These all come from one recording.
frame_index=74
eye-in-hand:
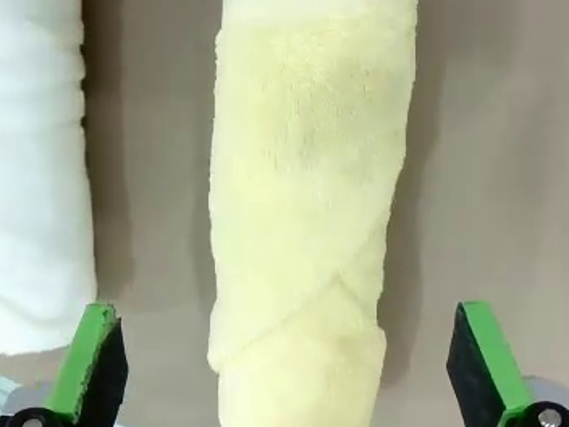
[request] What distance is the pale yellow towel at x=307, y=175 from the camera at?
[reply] 8.5 inches.
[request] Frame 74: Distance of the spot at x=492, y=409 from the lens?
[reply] 4.2 inches.
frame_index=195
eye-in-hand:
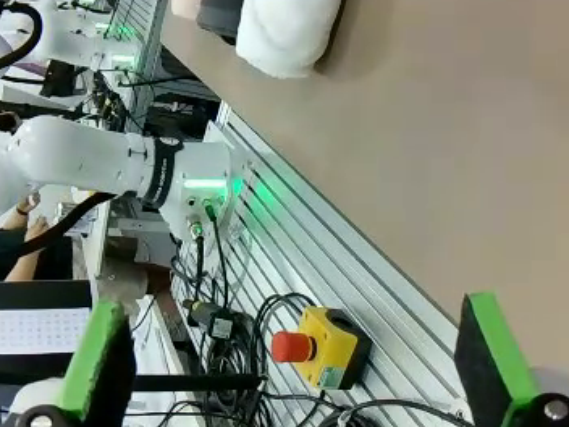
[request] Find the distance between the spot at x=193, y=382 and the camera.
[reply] 30.3 inches.
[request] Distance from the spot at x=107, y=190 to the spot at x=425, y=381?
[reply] 25.9 inches.
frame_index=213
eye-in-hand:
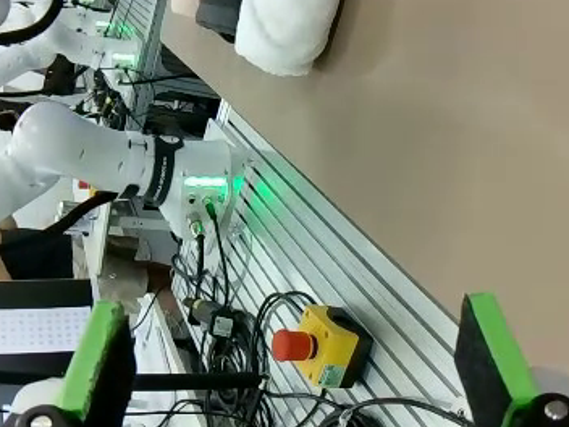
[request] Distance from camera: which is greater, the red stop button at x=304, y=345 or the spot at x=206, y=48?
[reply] The spot at x=206, y=48.
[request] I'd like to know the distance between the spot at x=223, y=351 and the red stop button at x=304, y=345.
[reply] 14.9 inches.
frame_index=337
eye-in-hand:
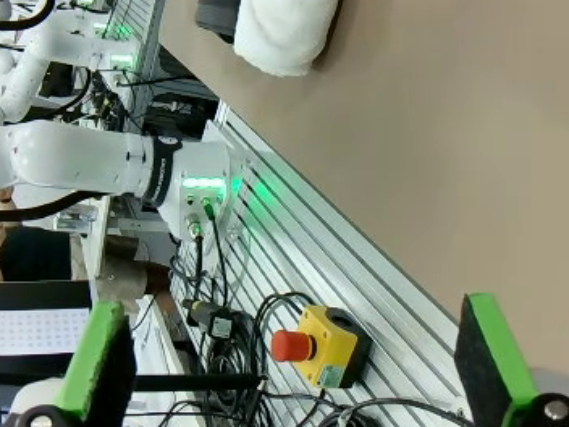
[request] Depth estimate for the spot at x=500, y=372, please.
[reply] 4.2 inches.
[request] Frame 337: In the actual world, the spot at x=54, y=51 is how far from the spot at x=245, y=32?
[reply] 62.6 inches.
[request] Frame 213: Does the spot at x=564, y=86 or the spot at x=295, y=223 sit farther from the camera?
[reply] The spot at x=295, y=223.
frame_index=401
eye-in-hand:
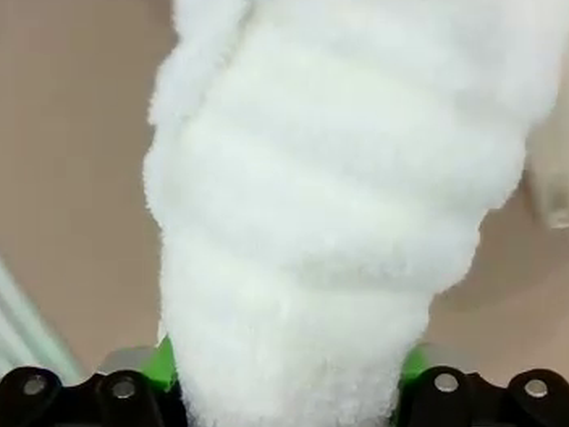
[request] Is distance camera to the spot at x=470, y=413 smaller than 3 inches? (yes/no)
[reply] No.
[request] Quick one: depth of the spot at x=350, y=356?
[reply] 4.2 inches.
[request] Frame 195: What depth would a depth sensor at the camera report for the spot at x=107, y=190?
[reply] 39.8 inches.
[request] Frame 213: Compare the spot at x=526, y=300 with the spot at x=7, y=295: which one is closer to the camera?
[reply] The spot at x=526, y=300.
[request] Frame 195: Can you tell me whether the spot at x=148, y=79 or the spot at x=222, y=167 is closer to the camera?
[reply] The spot at x=222, y=167.
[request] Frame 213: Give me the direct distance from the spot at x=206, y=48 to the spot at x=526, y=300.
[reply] 26.2 inches.
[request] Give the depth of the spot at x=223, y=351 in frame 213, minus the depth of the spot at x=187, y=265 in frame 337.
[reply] -7.5 inches.
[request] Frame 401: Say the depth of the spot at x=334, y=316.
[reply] 4.1 inches.
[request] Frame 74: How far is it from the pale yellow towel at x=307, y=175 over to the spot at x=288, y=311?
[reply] 2.2 inches.
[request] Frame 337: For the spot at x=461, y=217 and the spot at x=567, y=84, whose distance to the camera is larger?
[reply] The spot at x=461, y=217.
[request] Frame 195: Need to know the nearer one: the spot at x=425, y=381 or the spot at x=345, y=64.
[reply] The spot at x=345, y=64.
